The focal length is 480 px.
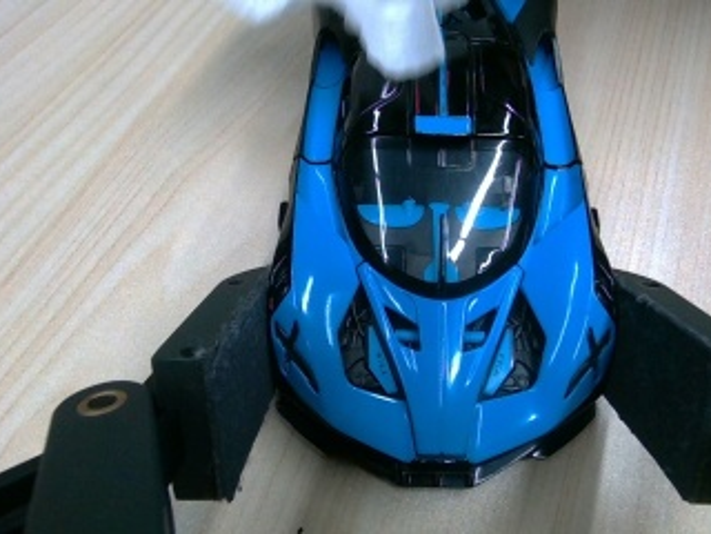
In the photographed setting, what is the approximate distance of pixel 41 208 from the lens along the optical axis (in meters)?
0.136

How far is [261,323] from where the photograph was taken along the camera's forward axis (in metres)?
0.082

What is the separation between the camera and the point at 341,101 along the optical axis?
0.326 ft

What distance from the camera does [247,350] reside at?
7.6 centimetres

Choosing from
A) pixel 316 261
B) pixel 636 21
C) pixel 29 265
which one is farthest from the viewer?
pixel 636 21

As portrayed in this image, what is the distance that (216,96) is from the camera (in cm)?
15.1

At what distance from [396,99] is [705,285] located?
8.9 centimetres

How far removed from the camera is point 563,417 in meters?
0.079

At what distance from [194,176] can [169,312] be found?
40 millimetres

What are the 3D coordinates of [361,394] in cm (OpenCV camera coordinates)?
(0.1, 2.2, 8.5)

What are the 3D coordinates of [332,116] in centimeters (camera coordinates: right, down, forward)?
(-0.5, -3.0, 9.8)

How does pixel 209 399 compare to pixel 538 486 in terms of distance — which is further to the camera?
pixel 538 486

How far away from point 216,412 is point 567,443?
0.072 metres

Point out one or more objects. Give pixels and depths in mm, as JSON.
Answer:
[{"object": "pale wooden table", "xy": [89, 167], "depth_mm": 141}]

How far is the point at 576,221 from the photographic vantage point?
0.278 ft

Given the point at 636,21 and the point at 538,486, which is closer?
the point at 538,486

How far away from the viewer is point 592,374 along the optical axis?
77 mm
